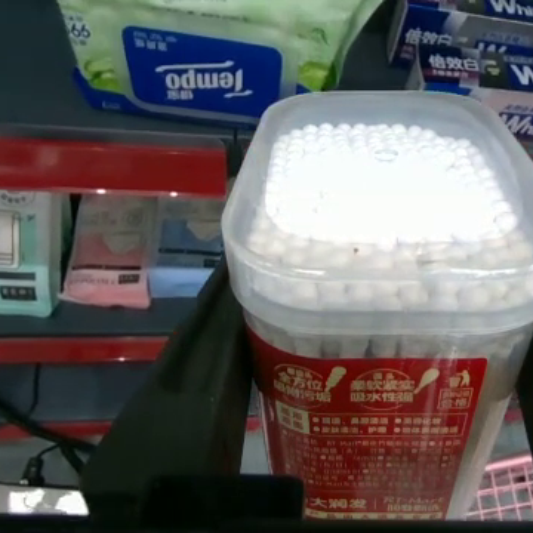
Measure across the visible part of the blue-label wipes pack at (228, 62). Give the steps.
Physical size ≈ 16.9 cm
Endpoints: (79, 62), (342, 62)
Size in pixels = 342 - 79 = 263 px
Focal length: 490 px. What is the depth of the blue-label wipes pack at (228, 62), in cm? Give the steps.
Distance from the camera = focal length · physical size / size in pixels = 490 · 16.9 / 263 = 31.5 cm
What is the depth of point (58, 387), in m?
1.06
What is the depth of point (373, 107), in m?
0.13
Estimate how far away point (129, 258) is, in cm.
72.2
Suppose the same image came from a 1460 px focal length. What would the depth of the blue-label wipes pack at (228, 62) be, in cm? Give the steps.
Distance from the camera = focal length · physical size / size in pixels = 1460 · 16.9 / 263 = 93.8 cm
